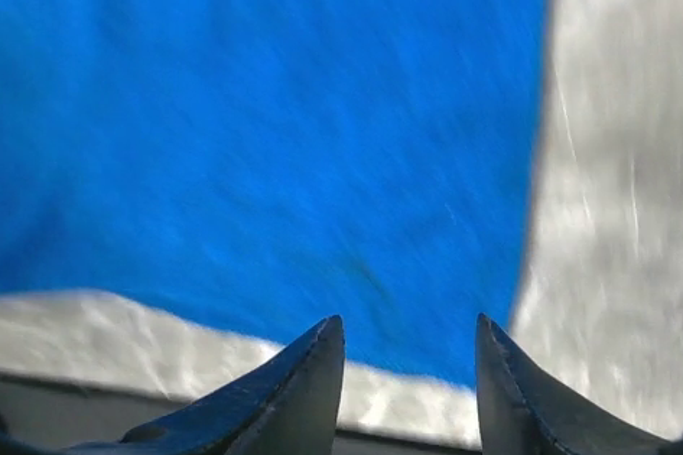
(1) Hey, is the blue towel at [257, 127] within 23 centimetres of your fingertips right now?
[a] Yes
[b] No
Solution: [a]
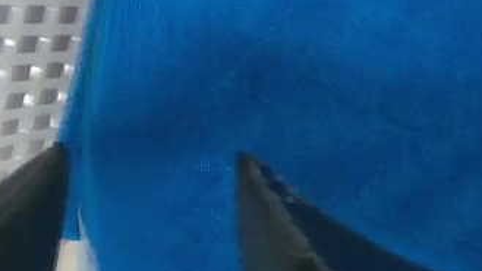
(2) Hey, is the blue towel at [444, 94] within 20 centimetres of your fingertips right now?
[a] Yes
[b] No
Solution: [a]
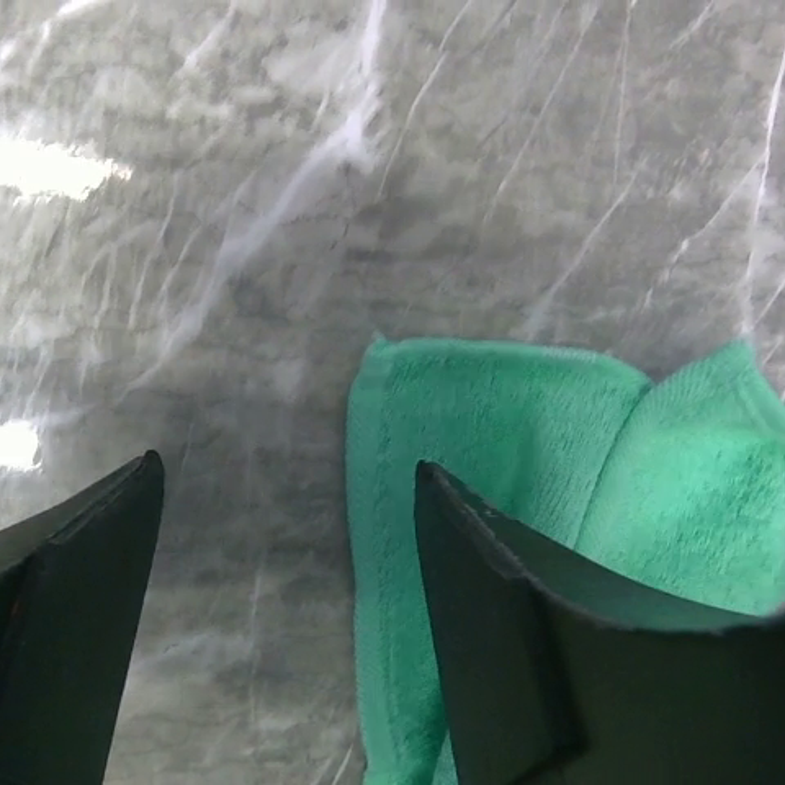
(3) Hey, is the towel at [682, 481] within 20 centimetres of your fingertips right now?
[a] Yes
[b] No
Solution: [a]
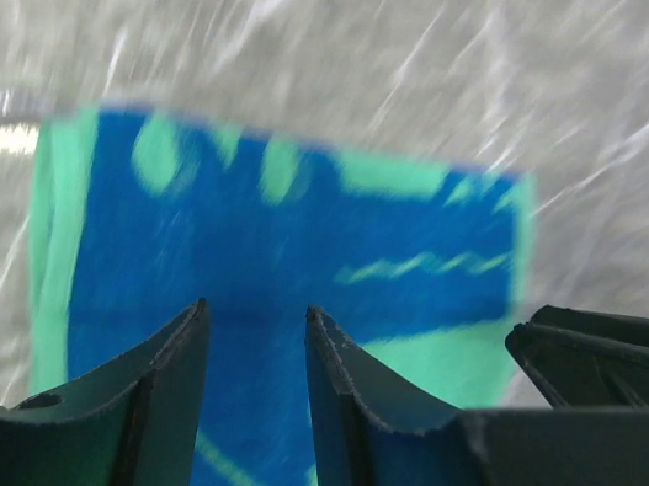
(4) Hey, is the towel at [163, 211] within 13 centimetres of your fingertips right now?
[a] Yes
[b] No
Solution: [a]
